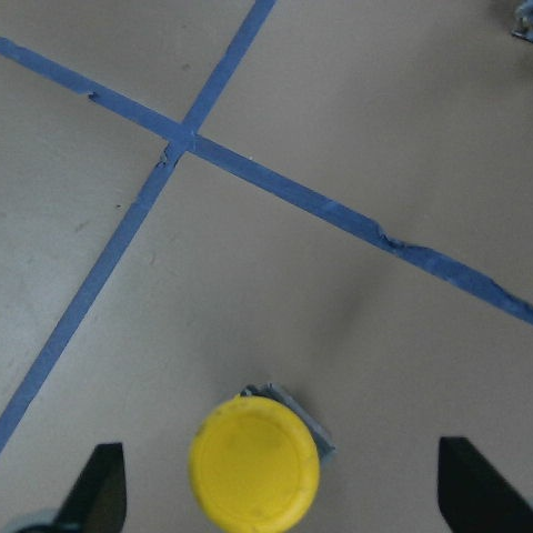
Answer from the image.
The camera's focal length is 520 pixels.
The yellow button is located 0.014 m from the end effector's fingertips.
